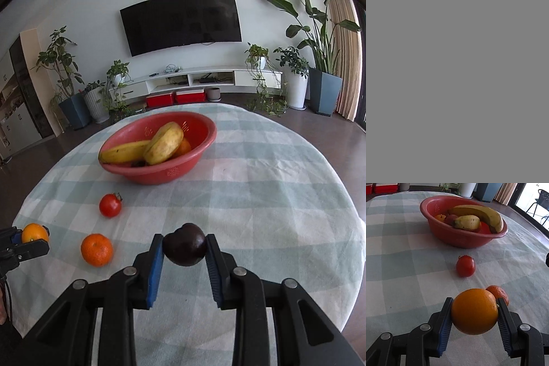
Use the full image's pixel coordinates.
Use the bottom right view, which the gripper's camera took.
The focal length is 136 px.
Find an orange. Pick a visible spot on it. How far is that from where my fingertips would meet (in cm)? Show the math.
Where the fingertips would meet: at (474, 302), depth ≈ 13.1 cm
Orange: at (475, 311), depth ≈ 9.1 cm
Ahead = object depth - fingertip depth = 9.1 - 13.1 = -4.0 cm
Right of the fingertips ≈ 0.1 cm
Down from the fingertips ≈ -0.4 cm
Total distance = √(ahead² + right² + down²) = √((-4.0)² + 0.1² + (-0.4)²) = 4.0 cm
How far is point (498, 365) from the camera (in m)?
0.133
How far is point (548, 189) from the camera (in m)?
2.610
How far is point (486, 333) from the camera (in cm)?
16.4
